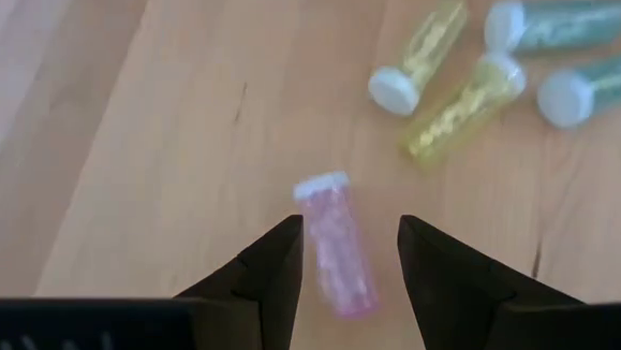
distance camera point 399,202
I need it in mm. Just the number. 180
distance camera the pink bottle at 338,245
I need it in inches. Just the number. 6.4
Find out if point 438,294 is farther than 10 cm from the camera no
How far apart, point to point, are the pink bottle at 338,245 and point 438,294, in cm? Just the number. 9.0
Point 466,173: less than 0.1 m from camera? no
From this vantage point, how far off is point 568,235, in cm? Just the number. 17.3
